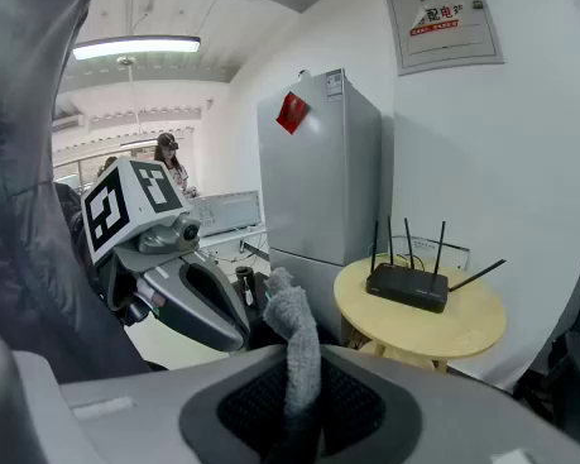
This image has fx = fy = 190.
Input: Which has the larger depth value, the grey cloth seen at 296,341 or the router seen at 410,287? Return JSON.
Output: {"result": "router"}
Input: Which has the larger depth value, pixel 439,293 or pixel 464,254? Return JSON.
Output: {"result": "pixel 464,254"}
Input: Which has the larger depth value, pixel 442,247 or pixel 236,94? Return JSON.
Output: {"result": "pixel 236,94"}
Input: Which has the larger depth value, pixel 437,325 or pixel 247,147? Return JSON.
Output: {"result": "pixel 247,147"}
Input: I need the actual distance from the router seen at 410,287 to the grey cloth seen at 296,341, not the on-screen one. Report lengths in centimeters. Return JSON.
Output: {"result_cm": 52.5}
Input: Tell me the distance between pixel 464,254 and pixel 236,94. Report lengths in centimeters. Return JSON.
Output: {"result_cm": 322.6}
